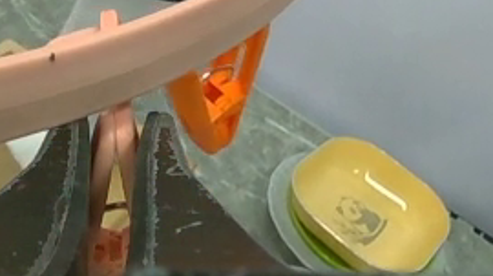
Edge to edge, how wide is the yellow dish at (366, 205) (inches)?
6.0 in
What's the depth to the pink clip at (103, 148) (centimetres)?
12.5 cm
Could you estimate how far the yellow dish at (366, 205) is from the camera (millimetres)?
715 mm
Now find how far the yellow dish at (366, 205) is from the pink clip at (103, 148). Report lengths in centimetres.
64.6 cm
